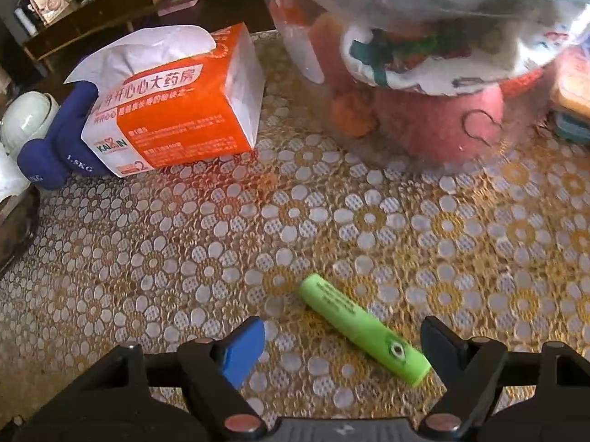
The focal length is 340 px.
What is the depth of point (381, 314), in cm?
18.7
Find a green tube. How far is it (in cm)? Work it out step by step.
Pixel: (360, 327)
Edges: (353, 343), (373, 316)
Size in pixels = √((373 - 353)² + (343 - 316)²) = 34 px
Actual size ≈ 1.7 cm
Distance = focal length · actual size / size in pixels = 340 · 1.7 / 34 = 17.0 cm
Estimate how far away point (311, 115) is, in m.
0.254
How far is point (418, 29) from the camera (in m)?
0.149
